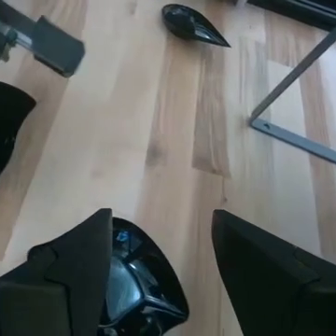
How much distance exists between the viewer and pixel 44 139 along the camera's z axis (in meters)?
0.250

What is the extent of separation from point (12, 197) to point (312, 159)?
0.983 feet

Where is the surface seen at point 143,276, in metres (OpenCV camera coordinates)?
(-0.017, 0.073, 0.202)

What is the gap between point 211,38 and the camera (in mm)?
356

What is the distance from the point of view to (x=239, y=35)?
40.5cm

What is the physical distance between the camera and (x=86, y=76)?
295 mm

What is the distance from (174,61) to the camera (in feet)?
1.129

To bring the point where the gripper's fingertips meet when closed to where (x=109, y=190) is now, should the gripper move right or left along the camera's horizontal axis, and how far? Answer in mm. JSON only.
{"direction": "left", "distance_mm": 47}

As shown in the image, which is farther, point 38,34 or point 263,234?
point 38,34

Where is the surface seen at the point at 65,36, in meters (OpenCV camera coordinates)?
(-0.063, -0.082, 0.181)

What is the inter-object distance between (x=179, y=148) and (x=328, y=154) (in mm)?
174

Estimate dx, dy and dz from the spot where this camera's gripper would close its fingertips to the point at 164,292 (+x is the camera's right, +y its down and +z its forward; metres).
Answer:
(-0.001, 0.065, 0.094)

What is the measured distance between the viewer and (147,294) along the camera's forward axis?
19.9 centimetres

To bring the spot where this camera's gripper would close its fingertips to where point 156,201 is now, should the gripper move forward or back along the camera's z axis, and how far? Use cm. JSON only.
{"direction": "forward", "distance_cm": 15.0}

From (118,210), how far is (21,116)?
0.106 metres

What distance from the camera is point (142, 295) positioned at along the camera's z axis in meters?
0.197

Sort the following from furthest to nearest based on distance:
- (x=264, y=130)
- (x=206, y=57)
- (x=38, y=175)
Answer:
(x=206, y=57), (x=264, y=130), (x=38, y=175)

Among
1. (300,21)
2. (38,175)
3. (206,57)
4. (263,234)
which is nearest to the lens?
(263,234)

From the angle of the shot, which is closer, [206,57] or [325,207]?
[325,207]

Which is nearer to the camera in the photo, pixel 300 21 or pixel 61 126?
pixel 61 126

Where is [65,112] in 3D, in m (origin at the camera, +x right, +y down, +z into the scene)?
(-0.093, -0.051, 0.269)

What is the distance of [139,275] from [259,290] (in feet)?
0.453

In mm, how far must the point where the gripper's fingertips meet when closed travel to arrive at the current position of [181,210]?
155

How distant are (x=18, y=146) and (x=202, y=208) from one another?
166 mm

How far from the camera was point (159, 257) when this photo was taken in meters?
0.212

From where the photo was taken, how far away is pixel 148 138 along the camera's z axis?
0.936 feet

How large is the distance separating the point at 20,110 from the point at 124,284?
5.94 inches
